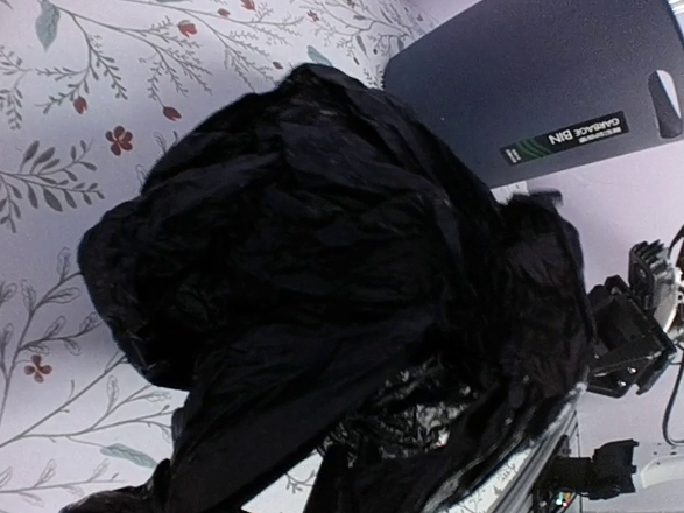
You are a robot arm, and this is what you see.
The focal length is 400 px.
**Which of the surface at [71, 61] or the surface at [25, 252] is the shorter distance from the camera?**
surface at [25, 252]

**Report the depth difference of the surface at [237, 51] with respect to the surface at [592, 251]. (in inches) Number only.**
-16.5

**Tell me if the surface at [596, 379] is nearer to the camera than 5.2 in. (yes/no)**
No

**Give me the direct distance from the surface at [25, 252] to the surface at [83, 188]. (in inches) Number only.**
1.7

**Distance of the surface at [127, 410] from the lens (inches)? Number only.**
6.4

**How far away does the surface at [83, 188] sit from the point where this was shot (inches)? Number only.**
6.7

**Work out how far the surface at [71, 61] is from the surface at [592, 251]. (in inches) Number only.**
32.6

